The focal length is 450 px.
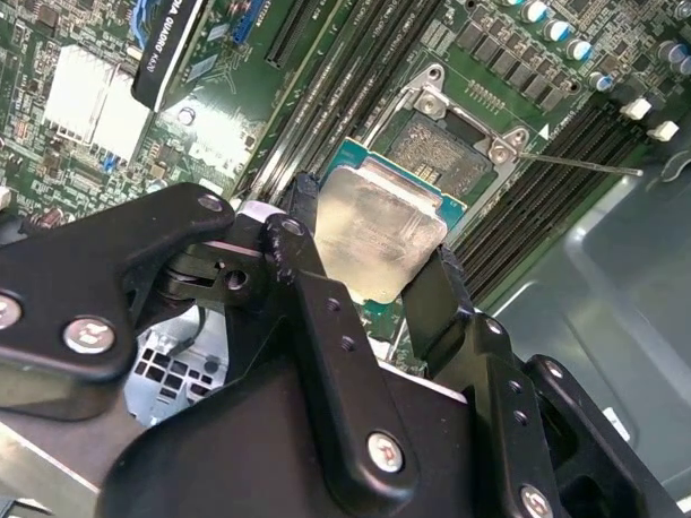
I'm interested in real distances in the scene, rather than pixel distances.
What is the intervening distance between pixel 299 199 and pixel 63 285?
0.249 feet

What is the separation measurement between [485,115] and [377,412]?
195mm

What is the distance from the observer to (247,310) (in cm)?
10.7

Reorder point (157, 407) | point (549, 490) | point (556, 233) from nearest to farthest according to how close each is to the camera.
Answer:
point (549, 490) → point (556, 233) → point (157, 407)

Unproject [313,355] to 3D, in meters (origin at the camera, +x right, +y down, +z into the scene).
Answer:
(-0.005, 0.016, 0.073)

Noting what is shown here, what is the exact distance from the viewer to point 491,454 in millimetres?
74

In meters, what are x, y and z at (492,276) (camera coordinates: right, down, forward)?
(0.089, 0.011, 0.275)

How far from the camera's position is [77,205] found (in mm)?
250

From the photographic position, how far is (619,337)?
8.00 inches

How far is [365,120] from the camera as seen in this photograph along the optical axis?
0.225 metres

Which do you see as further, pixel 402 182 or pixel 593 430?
pixel 402 182

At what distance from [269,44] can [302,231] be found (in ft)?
0.440

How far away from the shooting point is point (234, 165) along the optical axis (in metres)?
0.239

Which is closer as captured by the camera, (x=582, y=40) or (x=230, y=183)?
(x=582, y=40)

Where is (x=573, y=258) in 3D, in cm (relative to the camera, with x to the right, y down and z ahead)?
(12.7, 0.0, 25.0)

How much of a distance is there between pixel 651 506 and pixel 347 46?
197 mm

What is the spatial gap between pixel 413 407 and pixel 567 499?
1.68 inches

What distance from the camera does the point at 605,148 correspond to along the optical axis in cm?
23.1

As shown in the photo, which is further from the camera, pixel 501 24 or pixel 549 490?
pixel 501 24

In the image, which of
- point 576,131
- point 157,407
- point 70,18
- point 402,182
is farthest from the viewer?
point 157,407

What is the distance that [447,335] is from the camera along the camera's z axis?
124 millimetres

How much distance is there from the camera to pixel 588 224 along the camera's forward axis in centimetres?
25.4

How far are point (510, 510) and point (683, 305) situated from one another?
0.170 metres
